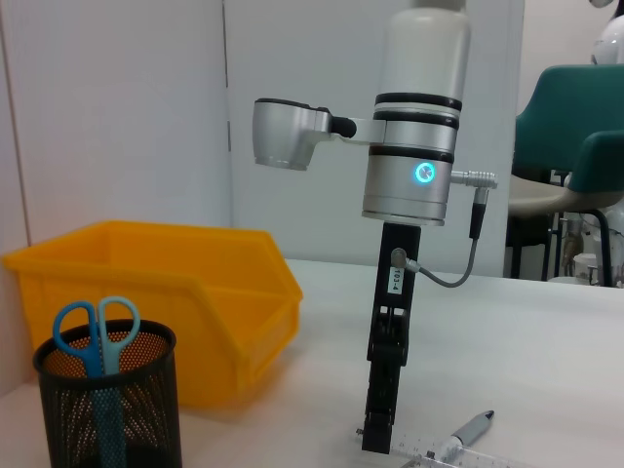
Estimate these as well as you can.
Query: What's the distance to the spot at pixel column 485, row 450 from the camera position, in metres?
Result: Depth: 0.423 metres.
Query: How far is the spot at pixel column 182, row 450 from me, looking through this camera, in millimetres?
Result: The camera is 430 millimetres from the spot at pixel column 182, row 450.
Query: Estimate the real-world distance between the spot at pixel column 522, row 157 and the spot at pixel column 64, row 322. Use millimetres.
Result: 1568 millimetres
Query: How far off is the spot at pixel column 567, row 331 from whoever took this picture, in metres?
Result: Close to 0.616 metres.
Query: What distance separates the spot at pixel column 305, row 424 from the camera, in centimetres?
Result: About 45.8 centimetres.
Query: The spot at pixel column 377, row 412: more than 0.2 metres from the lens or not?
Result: yes
